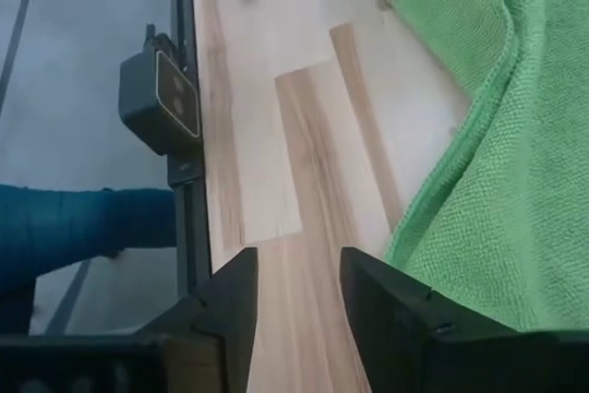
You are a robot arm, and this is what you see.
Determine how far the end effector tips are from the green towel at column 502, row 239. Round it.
11 centimeters
